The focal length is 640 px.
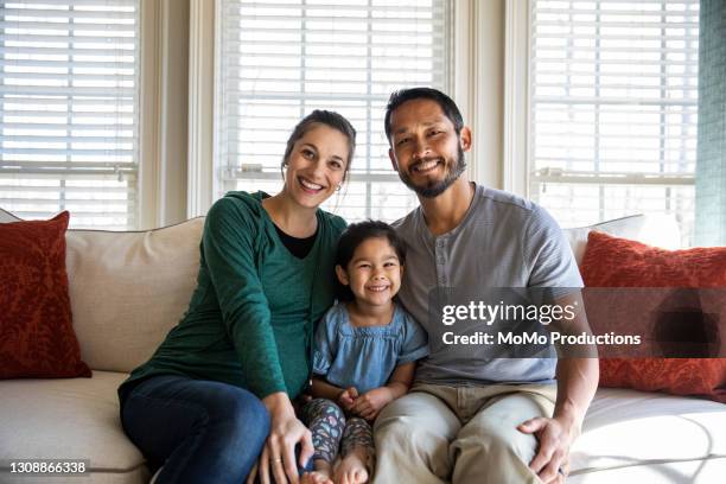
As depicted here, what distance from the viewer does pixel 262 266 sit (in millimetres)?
1618

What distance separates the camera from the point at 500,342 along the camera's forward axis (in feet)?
5.43

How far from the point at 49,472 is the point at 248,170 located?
1.61m

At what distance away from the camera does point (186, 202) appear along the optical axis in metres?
2.79

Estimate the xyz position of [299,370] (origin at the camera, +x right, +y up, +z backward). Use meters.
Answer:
(-0.16, -0.33, -1.63)

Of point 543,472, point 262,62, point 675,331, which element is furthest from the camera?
point 262,62

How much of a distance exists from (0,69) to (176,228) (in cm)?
128

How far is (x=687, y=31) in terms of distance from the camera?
112 inches

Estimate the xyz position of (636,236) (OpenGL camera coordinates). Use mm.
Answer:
(917, 18, -2152)

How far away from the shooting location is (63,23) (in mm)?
2779

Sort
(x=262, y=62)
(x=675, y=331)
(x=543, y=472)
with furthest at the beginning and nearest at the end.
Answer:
(x=262, y=62) > (x=675, y=331) > (x=543, y=472)

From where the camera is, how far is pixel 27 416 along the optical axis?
157 centimetres

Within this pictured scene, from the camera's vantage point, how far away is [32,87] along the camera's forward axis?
9.10 ft

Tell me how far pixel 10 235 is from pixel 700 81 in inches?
109

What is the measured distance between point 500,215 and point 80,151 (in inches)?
76.6

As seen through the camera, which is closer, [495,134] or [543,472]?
[543,472]

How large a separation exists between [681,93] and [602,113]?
1.22 ft

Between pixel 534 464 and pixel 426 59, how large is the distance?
193 cm

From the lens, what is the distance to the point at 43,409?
162 centimetres

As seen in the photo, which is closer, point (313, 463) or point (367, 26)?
point (313, 463)

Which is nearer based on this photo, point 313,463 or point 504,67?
point 313,463

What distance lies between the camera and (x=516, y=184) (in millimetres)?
2811

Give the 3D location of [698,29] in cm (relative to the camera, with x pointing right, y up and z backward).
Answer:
(148, 94, -284)
